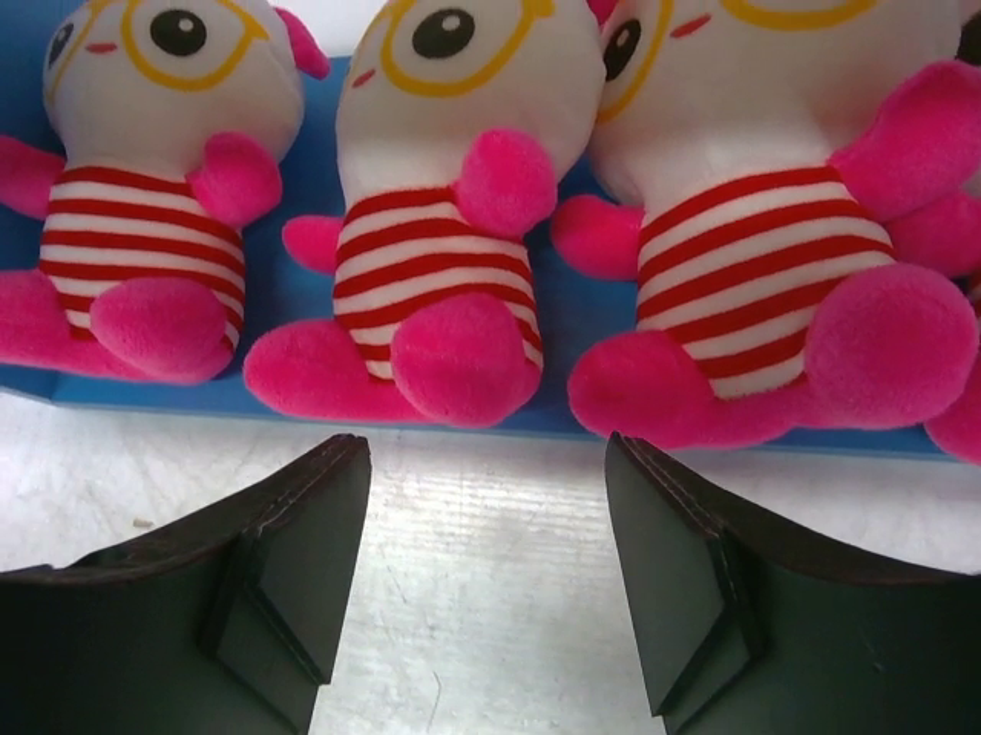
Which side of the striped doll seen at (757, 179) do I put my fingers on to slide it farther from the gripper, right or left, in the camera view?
Left
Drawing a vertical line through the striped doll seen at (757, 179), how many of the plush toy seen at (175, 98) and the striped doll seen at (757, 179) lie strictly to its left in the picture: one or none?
One
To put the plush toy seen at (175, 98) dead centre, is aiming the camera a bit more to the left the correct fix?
Yes
